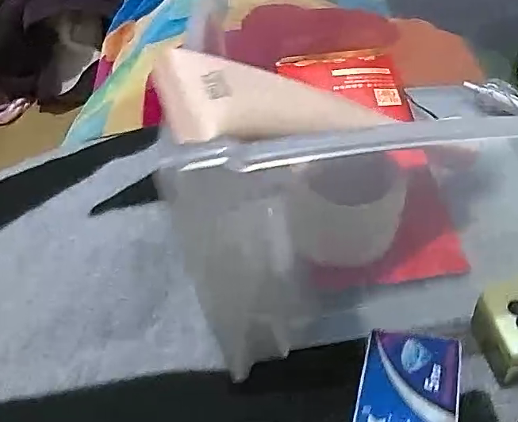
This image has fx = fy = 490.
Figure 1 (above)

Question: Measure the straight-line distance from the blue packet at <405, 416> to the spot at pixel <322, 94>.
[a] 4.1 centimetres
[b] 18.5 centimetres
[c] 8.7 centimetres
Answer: c

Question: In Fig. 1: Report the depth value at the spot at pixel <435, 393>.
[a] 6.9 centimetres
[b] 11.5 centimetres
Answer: b

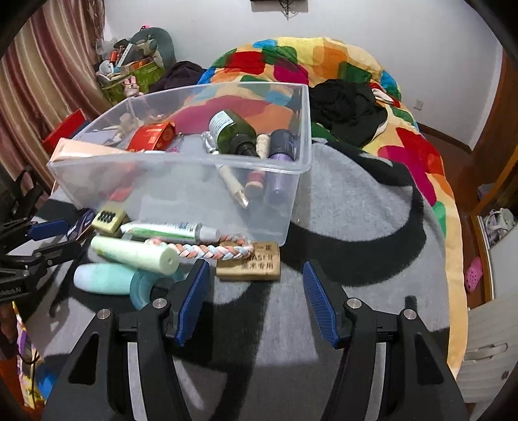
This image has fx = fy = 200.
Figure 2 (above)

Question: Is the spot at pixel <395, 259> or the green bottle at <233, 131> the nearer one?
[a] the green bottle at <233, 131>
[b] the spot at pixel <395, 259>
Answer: b

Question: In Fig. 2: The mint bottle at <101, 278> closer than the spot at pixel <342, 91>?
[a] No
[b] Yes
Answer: b

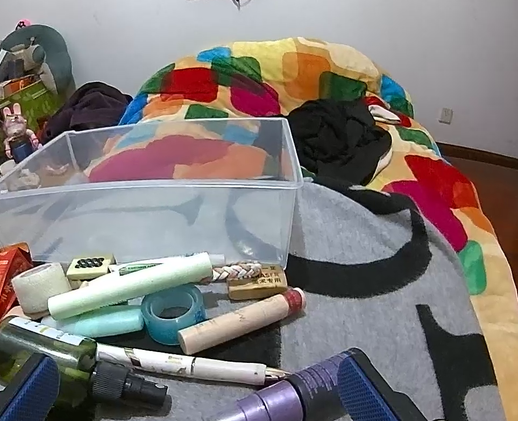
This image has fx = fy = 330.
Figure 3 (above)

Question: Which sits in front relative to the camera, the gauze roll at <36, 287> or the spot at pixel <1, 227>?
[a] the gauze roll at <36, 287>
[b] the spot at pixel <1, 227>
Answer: a

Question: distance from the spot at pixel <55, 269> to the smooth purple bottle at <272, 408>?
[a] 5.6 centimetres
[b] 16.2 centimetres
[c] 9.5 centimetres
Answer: b

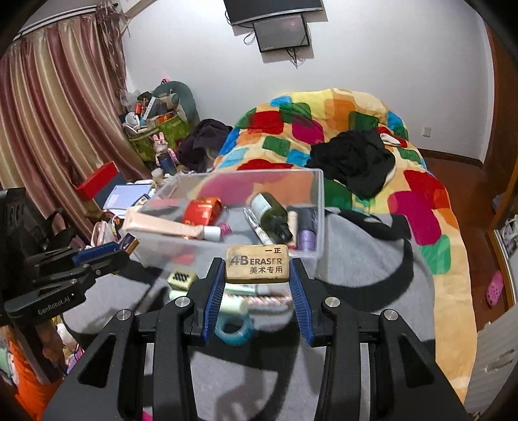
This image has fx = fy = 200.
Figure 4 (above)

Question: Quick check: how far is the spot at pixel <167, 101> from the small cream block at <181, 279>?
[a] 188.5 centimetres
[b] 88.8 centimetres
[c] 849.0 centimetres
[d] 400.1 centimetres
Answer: a

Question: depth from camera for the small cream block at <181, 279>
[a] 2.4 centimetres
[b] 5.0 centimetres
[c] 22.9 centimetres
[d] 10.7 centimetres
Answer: c

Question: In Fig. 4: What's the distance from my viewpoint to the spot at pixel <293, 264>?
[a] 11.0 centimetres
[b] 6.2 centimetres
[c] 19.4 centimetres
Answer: a

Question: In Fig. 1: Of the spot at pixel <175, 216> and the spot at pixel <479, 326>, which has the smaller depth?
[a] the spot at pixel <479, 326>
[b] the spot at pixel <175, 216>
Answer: b

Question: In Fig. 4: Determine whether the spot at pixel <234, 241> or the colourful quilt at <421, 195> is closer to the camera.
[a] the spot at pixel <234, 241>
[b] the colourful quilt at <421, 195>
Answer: a

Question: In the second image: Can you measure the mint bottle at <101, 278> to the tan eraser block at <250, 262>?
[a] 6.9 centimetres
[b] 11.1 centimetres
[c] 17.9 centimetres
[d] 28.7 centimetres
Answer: b

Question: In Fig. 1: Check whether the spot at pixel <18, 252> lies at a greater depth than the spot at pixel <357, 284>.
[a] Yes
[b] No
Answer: a

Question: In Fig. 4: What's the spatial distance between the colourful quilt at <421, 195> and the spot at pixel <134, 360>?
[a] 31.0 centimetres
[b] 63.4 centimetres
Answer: b

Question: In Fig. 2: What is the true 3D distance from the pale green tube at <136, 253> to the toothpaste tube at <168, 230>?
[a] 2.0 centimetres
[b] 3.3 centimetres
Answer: b

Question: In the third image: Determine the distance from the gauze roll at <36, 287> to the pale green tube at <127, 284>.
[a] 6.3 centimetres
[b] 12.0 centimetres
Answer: a

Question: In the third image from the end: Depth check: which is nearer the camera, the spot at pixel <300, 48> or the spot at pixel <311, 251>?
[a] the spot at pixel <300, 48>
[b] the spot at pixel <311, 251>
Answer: b

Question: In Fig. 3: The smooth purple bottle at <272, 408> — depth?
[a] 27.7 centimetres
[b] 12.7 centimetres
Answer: b

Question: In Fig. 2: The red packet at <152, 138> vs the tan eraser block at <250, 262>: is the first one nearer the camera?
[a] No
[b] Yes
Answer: a

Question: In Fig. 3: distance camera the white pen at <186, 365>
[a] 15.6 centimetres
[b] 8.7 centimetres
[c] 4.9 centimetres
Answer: a

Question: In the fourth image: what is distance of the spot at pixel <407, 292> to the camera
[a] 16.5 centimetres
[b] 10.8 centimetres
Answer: a

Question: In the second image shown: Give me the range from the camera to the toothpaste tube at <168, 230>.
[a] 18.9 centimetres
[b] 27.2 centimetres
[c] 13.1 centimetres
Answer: c

